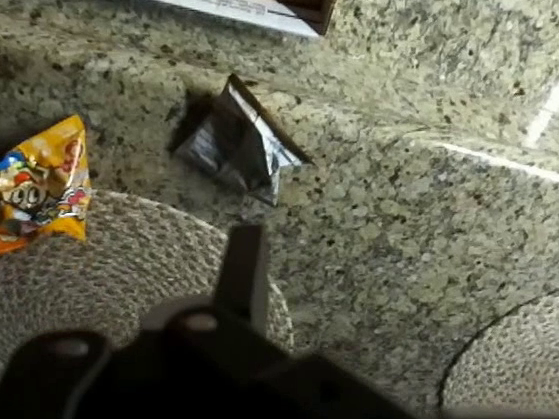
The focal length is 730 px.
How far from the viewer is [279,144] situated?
533mm

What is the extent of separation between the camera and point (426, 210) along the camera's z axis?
62.3 cm

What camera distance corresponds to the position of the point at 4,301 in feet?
2.345

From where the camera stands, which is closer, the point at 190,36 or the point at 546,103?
the point at 190,36

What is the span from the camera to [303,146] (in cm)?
58.2

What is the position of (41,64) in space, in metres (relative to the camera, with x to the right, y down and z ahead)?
(-0.172, -0.106, 0.543)

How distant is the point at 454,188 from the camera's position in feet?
1.984

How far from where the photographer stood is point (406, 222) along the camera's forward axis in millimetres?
634

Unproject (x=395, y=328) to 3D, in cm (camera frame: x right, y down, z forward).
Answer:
(11.6, 11.9, 73.1)

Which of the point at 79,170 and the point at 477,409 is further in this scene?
the point at 477,409

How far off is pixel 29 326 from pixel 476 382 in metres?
0.462

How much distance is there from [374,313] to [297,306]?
0.076 m

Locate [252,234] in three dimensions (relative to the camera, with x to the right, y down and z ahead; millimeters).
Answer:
(-5, 5, 152)

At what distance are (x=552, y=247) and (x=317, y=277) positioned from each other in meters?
0.216

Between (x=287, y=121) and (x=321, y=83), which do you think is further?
(x=321, y=83)

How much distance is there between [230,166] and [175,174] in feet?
0.197

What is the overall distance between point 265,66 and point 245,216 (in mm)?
130

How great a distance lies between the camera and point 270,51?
624 mm

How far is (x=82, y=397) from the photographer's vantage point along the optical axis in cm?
10.0

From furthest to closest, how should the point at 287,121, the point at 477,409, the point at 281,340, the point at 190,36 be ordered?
the point at 477,409 → the point at 281,340 → the point at 190,36 → the point at 287,121

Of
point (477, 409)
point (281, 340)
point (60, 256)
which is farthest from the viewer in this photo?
point (477, 409)

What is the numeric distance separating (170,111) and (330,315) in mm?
273

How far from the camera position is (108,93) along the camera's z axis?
21.94 inches
